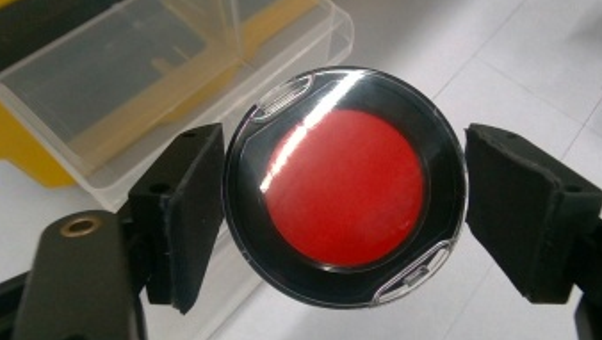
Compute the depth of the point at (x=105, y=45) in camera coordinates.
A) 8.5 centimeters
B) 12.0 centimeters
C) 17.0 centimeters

C) 17.0 centimeters

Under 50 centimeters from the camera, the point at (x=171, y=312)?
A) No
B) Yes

B) Yes

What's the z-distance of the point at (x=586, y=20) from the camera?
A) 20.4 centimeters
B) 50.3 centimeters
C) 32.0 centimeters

C) 32.0 centimeters

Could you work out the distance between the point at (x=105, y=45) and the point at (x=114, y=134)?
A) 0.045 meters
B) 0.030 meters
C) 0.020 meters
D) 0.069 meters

D) 0.069 meters

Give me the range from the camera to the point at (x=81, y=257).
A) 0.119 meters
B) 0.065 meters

B) 0.065 meters

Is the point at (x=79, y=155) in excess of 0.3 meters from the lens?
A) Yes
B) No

B) No

